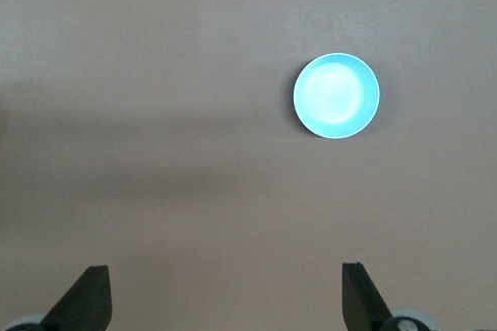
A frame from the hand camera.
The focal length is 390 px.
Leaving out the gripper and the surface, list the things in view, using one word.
Bowl
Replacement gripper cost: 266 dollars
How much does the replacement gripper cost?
266 dollars
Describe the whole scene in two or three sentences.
A round, light-blue bowl sits on a plain greyish-brown surface, toward the upper right. Two dark gripper fingers reach in from the bottom edge, spread apart. The rest of the surface is empty apart from some soft shadows.
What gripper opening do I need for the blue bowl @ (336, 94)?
Roughly 12 cm
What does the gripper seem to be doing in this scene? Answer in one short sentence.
It is hovering with its jaws open over a surface, perhaps about to pick something up.
